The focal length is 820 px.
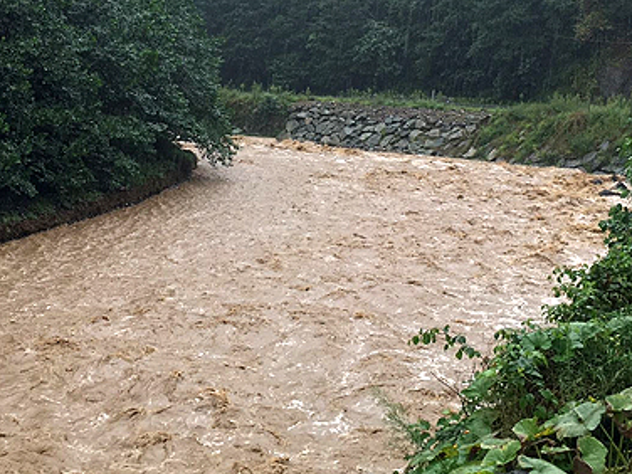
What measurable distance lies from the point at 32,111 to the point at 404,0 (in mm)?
36217

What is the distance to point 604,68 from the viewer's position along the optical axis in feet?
129

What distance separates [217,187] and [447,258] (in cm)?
840

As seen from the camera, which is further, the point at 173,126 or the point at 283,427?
the point at 173,126

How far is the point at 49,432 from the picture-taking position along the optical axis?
640 cm

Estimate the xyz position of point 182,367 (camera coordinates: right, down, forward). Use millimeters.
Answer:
(-1283, 1246, 7831)

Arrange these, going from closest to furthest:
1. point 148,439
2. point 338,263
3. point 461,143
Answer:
1. point 148,439
2. point 338,263
3. point 461,143

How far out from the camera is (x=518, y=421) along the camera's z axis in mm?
4196

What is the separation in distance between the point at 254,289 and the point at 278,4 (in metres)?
42.5

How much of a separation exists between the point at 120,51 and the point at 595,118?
58.4 feet

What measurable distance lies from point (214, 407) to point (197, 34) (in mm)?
15325

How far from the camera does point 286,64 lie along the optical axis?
48.8 meters

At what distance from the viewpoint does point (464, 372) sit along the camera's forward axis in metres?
7.60

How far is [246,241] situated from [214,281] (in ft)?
8.63

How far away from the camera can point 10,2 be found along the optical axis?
13.5 m

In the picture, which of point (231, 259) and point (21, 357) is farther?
point (231, 259)

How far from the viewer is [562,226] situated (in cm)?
1550

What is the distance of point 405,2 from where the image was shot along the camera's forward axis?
46.4 metres

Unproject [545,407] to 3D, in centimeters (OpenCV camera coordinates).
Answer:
(118, 87, 426)

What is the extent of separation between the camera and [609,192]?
20.1m

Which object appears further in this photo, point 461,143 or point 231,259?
point 461,143

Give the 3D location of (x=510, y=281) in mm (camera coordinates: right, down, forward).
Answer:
(2600, 593, 11053)

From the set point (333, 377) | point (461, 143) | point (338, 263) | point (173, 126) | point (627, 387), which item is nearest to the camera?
point (627, 387)
